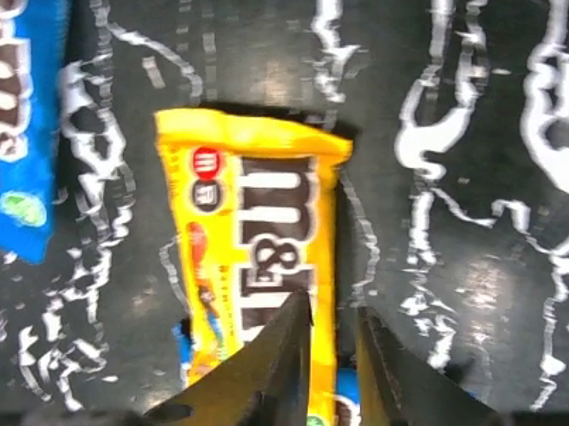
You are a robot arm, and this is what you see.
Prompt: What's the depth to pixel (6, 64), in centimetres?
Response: 19.8 cm

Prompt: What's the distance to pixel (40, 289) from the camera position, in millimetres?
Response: 255 mm

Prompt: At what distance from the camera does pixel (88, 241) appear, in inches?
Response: 9.3 in

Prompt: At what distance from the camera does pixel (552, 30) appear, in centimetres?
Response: 15.9 cm

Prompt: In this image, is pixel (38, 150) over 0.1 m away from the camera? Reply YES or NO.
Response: YES

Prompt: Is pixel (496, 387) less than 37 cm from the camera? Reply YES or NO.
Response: YES

